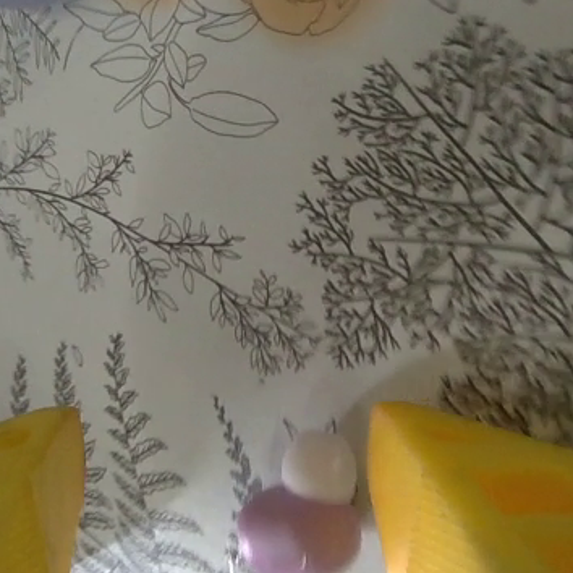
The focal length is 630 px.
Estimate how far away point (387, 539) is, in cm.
8.6
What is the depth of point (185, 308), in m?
0.128
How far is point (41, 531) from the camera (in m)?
0.074
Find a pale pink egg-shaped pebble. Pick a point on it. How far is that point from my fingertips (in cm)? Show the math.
Where the fingertips would meet: pixel (226, 434), depth ≈ 9.3 cm
Pale pink egg-shaped pebble: pixel (295, 538), depth ≈ 10.0 cm
Forward = object depth − fingertip depth = 10.0 − 9.3 = 0.7 cm
Right of the fingertips ≈ 1.1 cm
Down from the fingertips ≈ 1.9 cm
Straight-line distance = √(forward² + right² + down²) = √(0.7² + 1.1² + 1.9²) = 2.3 cm
